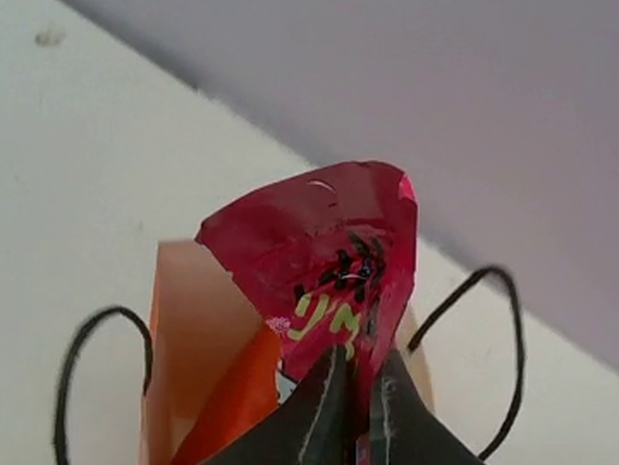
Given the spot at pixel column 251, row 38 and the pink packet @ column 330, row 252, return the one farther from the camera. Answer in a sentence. The more distant is the spot at pixel column 251, row 38.
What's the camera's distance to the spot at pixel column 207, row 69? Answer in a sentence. The camera is 29.5 inches from the spot at pixel column 207, row 69.
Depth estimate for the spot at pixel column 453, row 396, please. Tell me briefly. Close to 23.5 inches.
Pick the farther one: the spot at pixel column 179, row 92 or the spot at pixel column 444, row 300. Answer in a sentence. The spot at pixel column 179, row 92 is farther.
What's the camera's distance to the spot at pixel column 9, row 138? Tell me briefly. Roughly 27.7 inches from the viewpoint.
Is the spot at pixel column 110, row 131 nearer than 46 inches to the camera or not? Yes
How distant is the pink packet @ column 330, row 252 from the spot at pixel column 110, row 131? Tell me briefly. Roughly 24.0 inches in a straight line.
